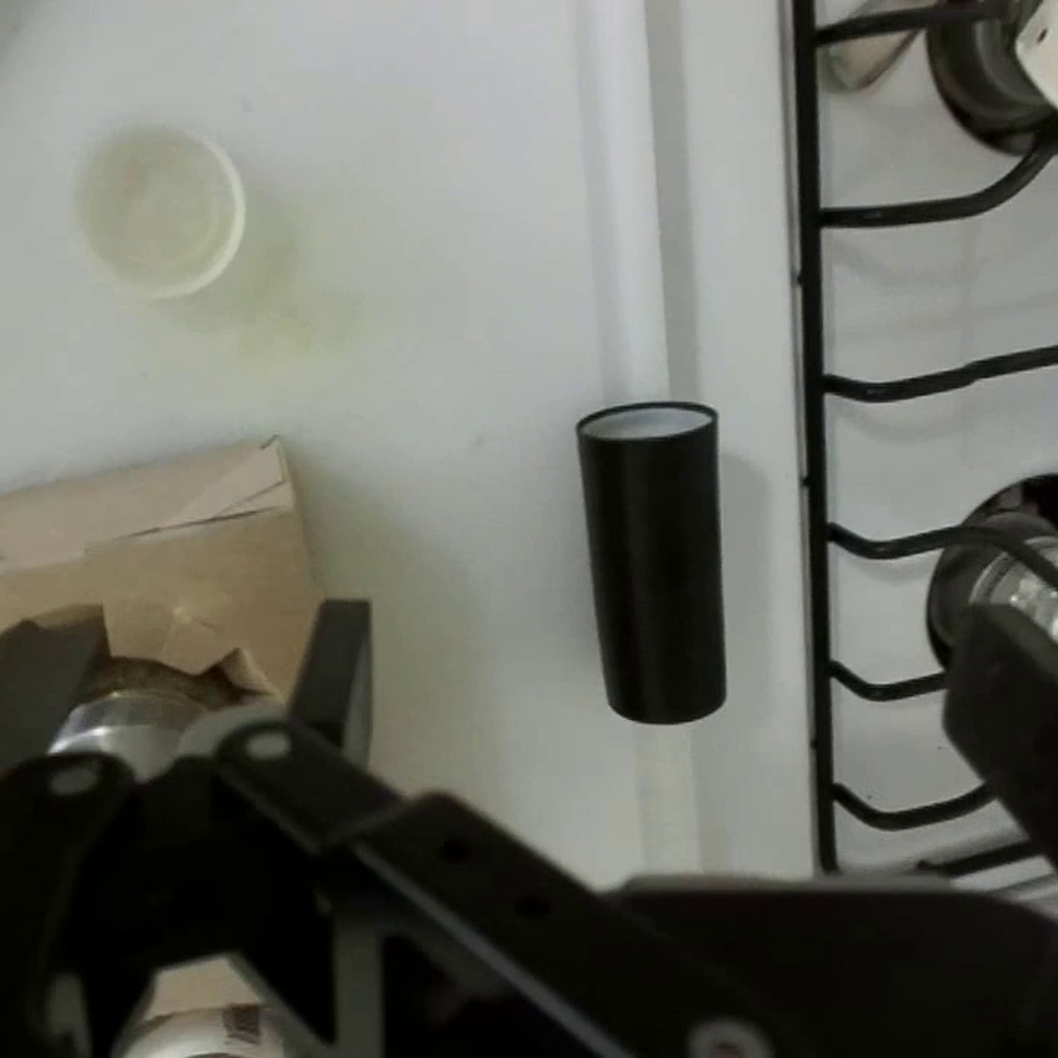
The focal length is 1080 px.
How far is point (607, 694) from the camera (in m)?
0.341
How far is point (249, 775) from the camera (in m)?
0.110
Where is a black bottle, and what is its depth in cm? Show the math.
Position in the image: (656, 566)
Opposite edges: (591, 566), (720, 561)
Span in pixels = sqrt((720 - 591)**2 + (566 - 561)**2) = 129 px
Actual span ~ 3.8 cm
Distance from the camera = focal length * actual span / span in pixels = 1080 * 3.8 / 129 = 31.8 cm
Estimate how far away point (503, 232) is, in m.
0.309
